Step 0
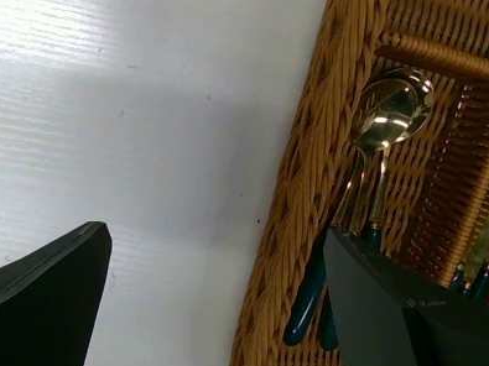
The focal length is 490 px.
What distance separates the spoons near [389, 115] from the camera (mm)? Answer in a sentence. The camera sees the spoons near [389, 115] at a depth of 286 millimeters.
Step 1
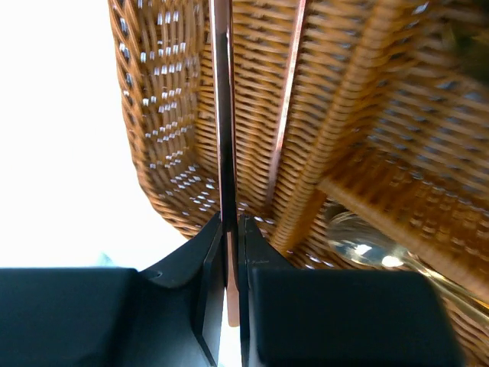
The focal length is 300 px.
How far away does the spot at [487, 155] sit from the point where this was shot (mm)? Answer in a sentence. The spot at [487, 155] lies at roughly 126 millimeters from the camera.
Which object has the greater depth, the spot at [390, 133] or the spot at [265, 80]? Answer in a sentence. Checking the spot at [390, 133] against the spot at [265, 80], the farther from the camera turns out to be the spot at [265, 80].
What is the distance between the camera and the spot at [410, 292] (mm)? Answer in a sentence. The camera sees the spot at [410, 292] at a depth of 32 millimeters.
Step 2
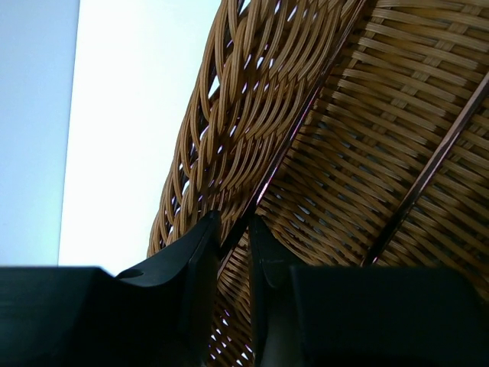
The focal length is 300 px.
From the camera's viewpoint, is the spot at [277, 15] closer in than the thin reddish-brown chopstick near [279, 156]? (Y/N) Y.
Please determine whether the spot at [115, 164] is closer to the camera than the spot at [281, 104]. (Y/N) N.
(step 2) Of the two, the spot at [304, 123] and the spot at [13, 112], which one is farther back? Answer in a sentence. Between the spot at [304, 123] and the spot at [13, 112], the one lying at greater depth is the spot at [13, 112].
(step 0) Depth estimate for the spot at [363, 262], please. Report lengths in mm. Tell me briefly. The depth of the spot at [363, 262] is 109 millimeters.
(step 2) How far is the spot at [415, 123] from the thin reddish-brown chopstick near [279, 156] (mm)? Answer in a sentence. The distance from the spot at [415, 123] to the thin reddish-brown chopstick near [279, 156] is 61 millimeters.
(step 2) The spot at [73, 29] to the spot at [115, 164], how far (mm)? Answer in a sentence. The distance separating the spot at [73, 29] and the spot at [115, 164] is roughly 132 millimeters.
